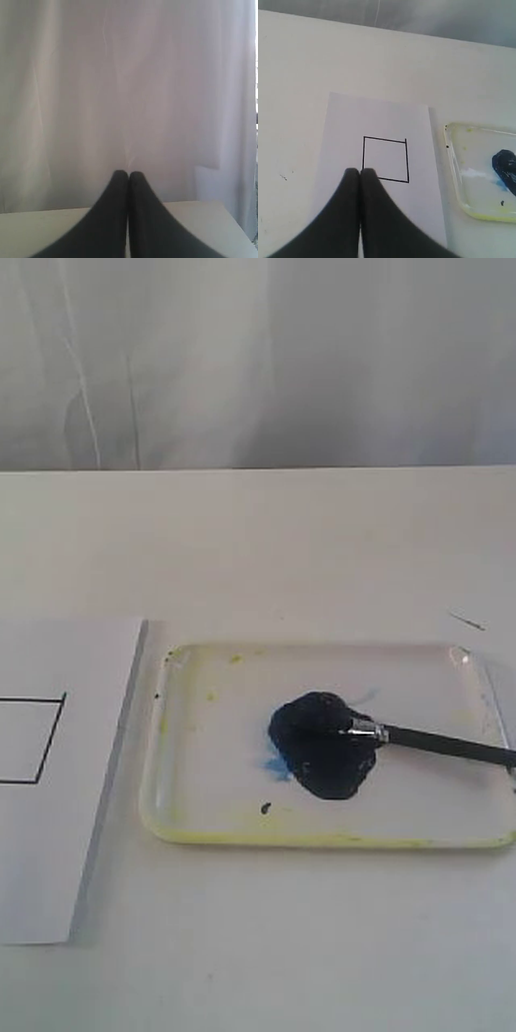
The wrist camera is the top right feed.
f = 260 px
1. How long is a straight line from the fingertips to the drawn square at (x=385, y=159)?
Something like 14.2 inches.
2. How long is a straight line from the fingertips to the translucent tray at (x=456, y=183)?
Something like 15.7 inches.
